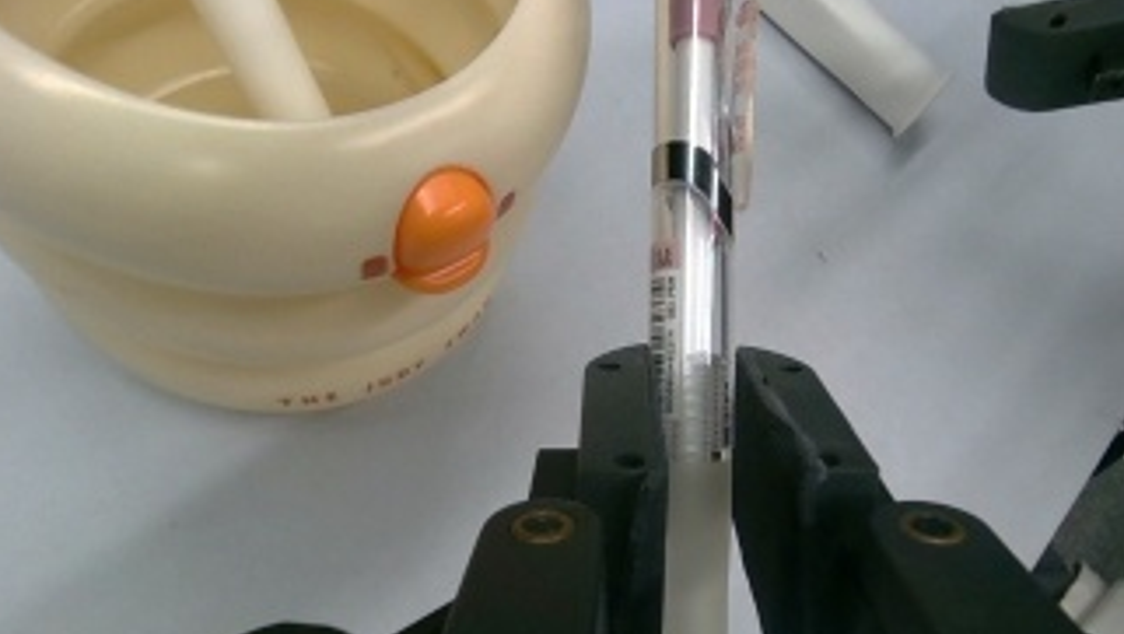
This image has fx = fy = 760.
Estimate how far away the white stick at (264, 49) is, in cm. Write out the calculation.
Actual span ≈ 1.1 cm
Endpoints: (233, 65), (293, 35)
Span in pixels = √((293 - 233)² + (65 - 35)²) = 67 px
Distance = focal length · actual span / span in pixels = 760 · 1.1 / 67 = 12.5 cm
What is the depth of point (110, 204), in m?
0.091
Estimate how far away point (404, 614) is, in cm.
17.2
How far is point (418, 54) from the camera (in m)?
0.170
